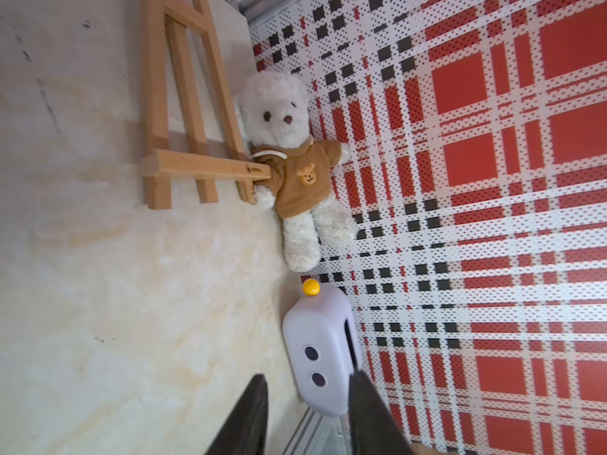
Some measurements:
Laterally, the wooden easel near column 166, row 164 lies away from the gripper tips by 0.14 m to the left.
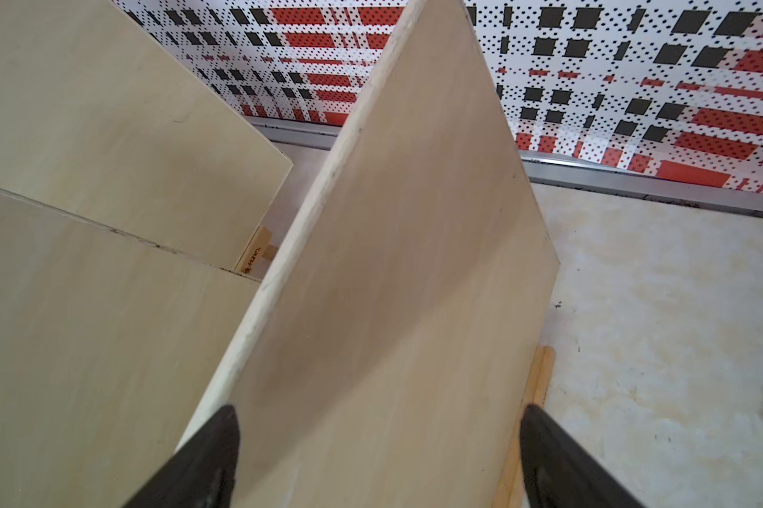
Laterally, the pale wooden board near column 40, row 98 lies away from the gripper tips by 0.29 m to the left.
